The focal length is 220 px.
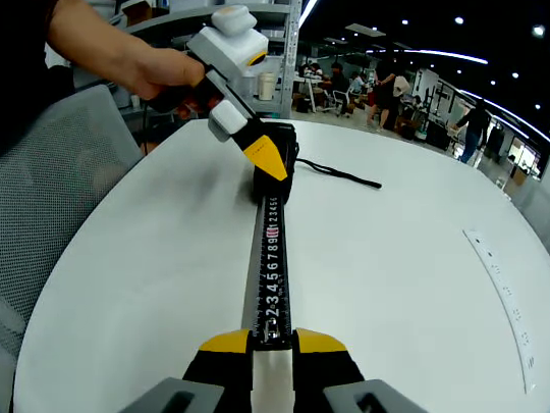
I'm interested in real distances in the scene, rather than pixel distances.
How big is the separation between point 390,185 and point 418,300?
23.1cm

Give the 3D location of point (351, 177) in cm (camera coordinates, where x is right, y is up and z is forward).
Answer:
(12.6, 4.9, 33.6)

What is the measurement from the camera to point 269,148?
0.730 feet

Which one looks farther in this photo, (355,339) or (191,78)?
(191,78)

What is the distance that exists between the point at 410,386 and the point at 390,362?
0.107 ft

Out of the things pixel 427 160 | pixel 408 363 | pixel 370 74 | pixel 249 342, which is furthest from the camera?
pixel 370 74

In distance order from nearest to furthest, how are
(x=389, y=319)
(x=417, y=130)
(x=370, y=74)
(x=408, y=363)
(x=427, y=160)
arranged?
(x=408, y=363) < (x=389, y=319) < (x=427, y=160) < (x=417, y=130) < (x=370, y=74)

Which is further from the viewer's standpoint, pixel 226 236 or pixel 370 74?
pixel 370 74

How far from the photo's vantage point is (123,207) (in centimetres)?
24.7

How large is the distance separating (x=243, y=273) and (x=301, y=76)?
4.75 m

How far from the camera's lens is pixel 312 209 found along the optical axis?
0.878ft

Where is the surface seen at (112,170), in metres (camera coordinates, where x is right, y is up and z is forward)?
(-0.289, 0.072, 0.302)

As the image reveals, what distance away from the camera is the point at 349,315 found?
0.16m

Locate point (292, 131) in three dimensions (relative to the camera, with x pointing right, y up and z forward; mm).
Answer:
(21, 90, 245)

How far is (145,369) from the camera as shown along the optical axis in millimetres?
103

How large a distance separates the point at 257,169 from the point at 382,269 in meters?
0.18

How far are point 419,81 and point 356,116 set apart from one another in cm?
244.9

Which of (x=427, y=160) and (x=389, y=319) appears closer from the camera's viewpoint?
(x=389, y=319)

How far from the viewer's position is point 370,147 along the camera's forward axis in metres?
0.49

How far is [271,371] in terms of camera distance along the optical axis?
118mm

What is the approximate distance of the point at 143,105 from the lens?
1.11 m

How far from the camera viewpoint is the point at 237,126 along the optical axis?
205mm

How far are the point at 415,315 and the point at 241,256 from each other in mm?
181
